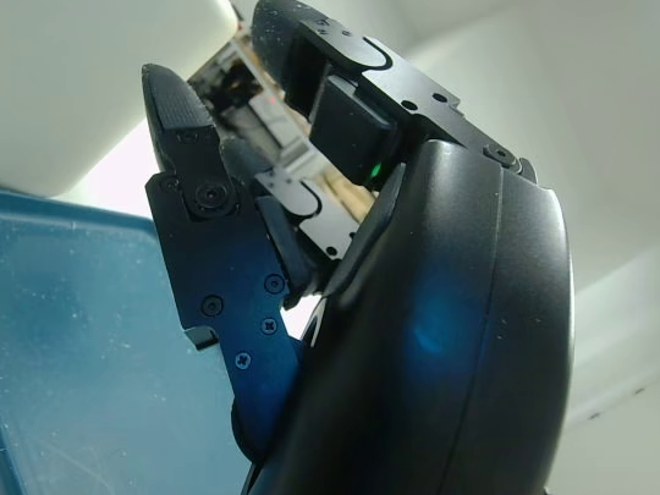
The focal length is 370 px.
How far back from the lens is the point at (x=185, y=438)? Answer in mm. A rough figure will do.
219
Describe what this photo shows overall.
A black robotic gripper with jointed fingers fills the middle of the view, seen close up from a tilted angle. A translucent blue surface that looks like a tray or bin is on the left, with pale surfaces around it. Some blurry clutter can be seen in the background between the fingers.
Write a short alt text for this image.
Close-up of a black robotic gripper beside a blue plastic surface
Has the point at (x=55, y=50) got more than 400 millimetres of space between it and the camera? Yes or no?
No
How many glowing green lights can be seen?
One
